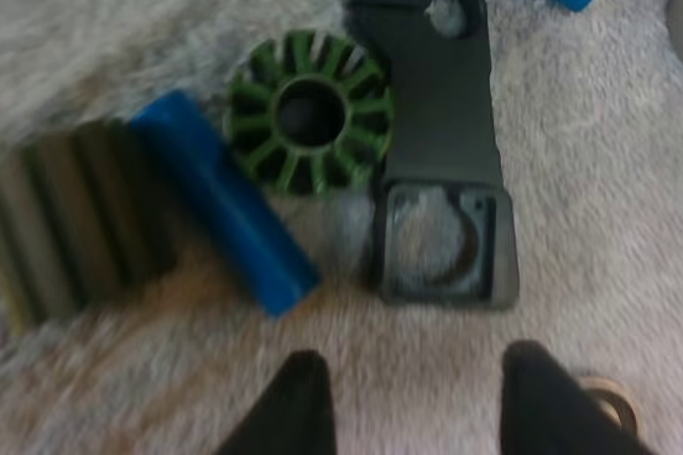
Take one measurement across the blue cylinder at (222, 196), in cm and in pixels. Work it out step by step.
Physical size ~ 6.1 cm
Opposite edges: (155, 102), (298, 301)
Size in pixels = sqrt((298 - 155)**2 + (301 - 102)**2) = 245 px
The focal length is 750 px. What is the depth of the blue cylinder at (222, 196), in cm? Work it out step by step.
Distance from the camera = focal length * physical size / size in pixels = 750 * 6.1 / 245 = 18.7 cm
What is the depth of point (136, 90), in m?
0.201
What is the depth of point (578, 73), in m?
0.220
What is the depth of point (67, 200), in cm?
16.8
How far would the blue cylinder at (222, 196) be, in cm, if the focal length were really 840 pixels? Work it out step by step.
Distance from the camera = focal length * physical size / size in pixels = 840 * 6.1 / 245 = 20.9 cm
